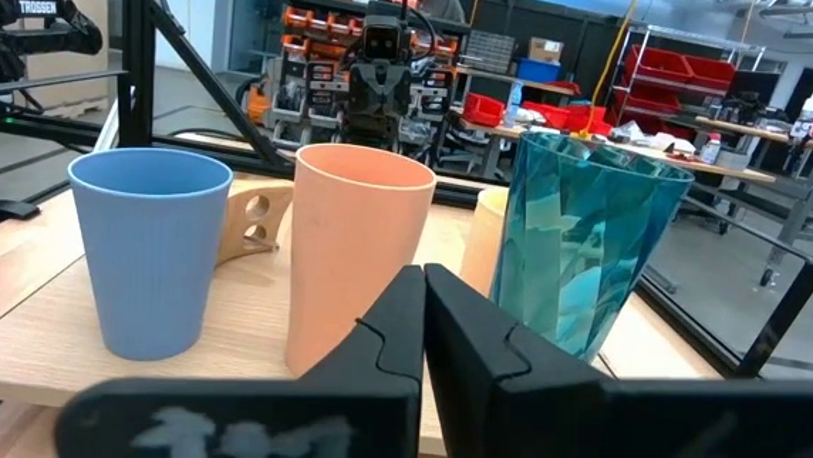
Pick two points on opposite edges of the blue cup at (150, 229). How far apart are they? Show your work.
True span ~ 12.4 cm
Edge pixels: (150, 148), (150, 359)
Span in pixels = 359 - 148 = 211 px
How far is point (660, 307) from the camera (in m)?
0.521
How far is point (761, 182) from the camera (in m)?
2.494
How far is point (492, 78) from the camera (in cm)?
377.0
